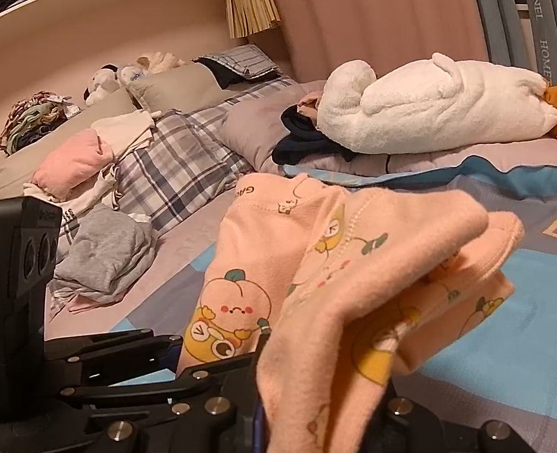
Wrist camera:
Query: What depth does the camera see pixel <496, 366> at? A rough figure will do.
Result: It's roughly 23 centimetres from the lens.
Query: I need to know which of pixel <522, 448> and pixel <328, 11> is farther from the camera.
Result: Pixel <328, 11> lies farther out.
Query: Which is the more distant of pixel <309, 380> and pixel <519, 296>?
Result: That would be pixel <519, 296>.
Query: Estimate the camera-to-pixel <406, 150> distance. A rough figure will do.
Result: The depth is 59 centimetres.
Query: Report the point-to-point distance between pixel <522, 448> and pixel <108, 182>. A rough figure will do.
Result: ~86 centimetres
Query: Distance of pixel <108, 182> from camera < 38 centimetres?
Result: No.
